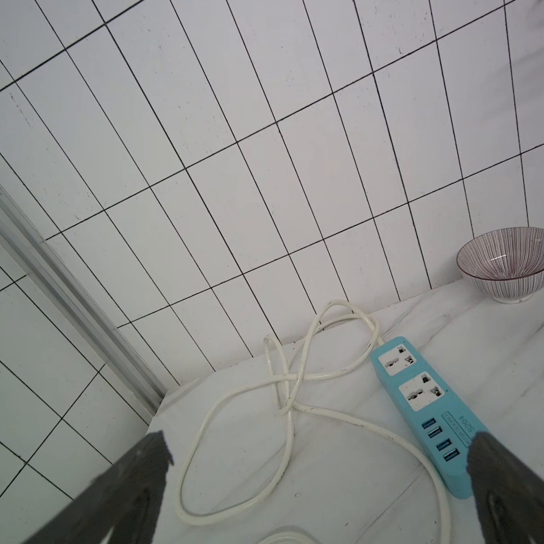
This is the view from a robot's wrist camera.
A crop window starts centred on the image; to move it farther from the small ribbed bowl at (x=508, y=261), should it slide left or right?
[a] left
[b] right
[a]
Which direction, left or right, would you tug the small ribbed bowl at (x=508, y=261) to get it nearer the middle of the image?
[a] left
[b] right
[a]
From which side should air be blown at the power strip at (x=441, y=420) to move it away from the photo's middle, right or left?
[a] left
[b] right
[a]
